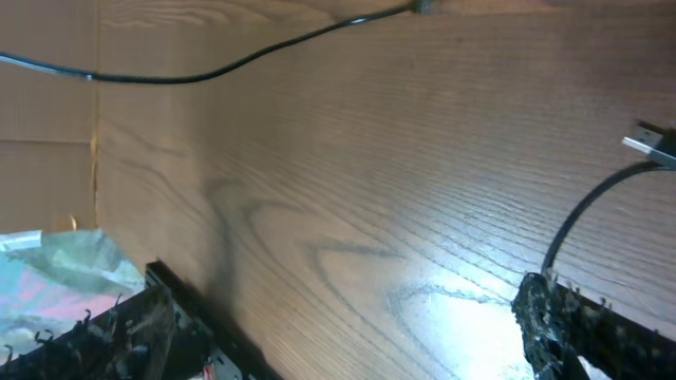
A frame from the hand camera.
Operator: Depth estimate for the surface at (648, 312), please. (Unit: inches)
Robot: 7.0 inches
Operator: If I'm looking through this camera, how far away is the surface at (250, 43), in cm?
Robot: 38.1 centimeters
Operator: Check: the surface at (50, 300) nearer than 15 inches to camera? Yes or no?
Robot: No
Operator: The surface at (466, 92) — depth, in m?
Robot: 0.231 meters
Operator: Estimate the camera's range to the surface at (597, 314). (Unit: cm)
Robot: 7.4 centimeters
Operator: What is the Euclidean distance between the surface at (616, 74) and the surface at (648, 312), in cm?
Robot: 12.6 centimeters
